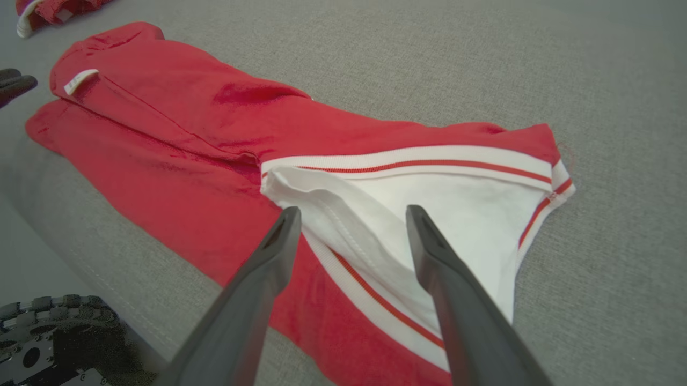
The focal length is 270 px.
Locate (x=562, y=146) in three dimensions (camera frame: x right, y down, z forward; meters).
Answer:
(0.154, -0.032, 0.182)

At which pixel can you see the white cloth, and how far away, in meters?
(467, 203), 0.146 meters

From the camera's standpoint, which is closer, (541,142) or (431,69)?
(541,142)

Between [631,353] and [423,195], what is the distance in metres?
0.133

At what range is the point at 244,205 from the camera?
16.6cm

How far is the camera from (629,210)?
158mm

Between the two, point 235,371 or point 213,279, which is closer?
point 235,371

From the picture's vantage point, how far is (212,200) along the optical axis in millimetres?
171

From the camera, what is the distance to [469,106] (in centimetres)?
20.3

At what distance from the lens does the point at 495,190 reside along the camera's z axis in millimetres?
142

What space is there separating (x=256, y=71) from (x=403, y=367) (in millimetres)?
249

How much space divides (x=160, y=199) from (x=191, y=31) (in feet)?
0.706

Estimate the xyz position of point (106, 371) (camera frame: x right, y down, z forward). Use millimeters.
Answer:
(-340, 259, 357)

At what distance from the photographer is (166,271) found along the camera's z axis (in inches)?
6.75

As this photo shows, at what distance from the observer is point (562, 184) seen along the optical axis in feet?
0.484

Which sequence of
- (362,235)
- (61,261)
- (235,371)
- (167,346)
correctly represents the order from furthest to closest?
(61,261) → (167,346) → (362,235) → (235,371)

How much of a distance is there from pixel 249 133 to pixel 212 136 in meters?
0.026

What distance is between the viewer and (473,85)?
0.214m
